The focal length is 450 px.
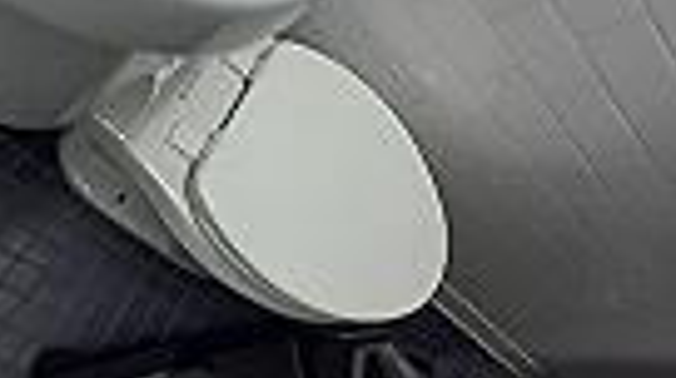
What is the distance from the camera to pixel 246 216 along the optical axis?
0.550 metres

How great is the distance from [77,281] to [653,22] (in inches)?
38.03

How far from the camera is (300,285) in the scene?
0.583 m

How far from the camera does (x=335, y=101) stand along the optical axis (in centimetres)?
67.9

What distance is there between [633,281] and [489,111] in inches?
18.49

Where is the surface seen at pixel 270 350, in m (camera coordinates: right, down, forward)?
(-0.121, 0.290, 0.790)

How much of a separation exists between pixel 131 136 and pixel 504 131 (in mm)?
554

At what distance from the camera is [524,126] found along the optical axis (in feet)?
2.313

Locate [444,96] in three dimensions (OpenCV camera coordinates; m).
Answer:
(0.169, -0.147, 0.721)

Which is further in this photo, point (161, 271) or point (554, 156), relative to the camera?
point (161, 271)

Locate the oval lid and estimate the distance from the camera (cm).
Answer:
(320, 181), 63.2 cm

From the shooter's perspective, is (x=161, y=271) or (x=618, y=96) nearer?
(x=618, y=96)

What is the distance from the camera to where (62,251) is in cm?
80.0

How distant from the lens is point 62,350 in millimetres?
770

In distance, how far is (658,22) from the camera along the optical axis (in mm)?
522

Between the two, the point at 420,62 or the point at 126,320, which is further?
the point at 126,320

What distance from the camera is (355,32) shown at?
693mm

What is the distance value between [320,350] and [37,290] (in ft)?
1.721
